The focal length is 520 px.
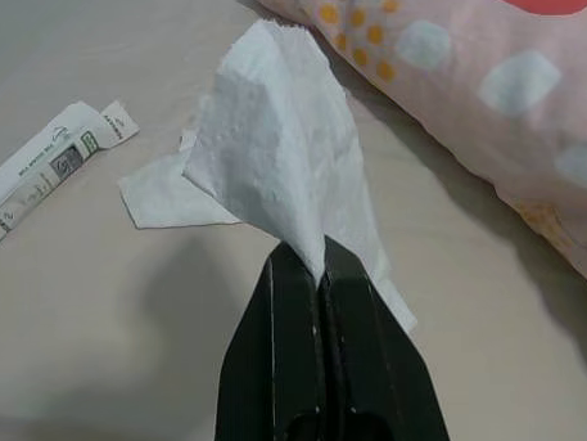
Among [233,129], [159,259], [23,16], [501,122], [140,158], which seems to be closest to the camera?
[233,129]

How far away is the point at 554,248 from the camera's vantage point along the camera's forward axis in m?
0.371

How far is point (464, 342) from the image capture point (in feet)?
1.111

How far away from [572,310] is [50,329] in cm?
33.8

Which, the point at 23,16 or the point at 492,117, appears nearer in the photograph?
the point at 492,117

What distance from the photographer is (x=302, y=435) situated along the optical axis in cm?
6.9

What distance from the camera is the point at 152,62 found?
45.5 centimetres

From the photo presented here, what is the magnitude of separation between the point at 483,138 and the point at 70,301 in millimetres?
289

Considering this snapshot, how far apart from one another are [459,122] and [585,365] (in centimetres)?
16.9

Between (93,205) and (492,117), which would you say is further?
(93,205)

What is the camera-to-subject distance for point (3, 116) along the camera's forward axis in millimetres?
427

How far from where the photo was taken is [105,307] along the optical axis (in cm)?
33.8

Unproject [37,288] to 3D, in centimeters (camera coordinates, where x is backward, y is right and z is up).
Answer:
(-34.4, -17.2, -4.6)

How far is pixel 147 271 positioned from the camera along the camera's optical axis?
1.146 feet

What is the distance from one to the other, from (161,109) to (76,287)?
0.161 meters

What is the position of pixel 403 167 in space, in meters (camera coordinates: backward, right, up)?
(-0.395, 0.083, 0.040)

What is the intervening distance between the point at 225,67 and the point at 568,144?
0.262 m

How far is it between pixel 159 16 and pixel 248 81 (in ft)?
1.490

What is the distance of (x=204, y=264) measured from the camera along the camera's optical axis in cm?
35.3

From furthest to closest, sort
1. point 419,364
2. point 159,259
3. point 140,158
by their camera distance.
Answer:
point 140,158
point 159,259
point 419,364

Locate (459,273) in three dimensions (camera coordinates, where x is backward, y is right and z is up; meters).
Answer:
(-0.360, 0.111, -0.035)

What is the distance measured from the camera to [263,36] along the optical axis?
0.098m

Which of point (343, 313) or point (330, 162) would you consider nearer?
point (343, 313)
